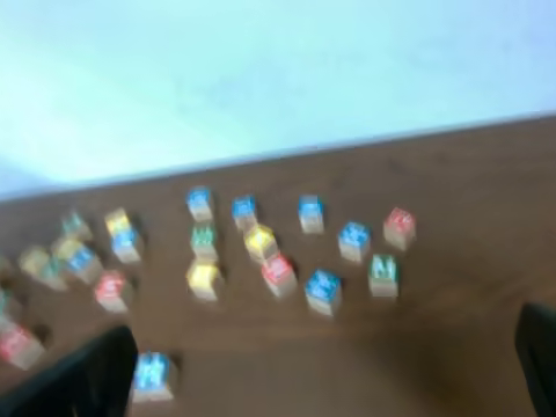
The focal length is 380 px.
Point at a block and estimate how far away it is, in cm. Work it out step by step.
Location: (323, 284)
Opposite edges: (315, 309), (332, 275)
Span in the image = √((332 − 315)² + (309 − 275)²) = 38 px
Actual span ≈ 4.3 cm
Depth = focal length × actual span / span in the image = 380 × 4.3 / 38 = 43.0 cm
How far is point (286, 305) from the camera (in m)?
0.446
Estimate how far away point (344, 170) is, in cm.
61.2
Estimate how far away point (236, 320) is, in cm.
44.1
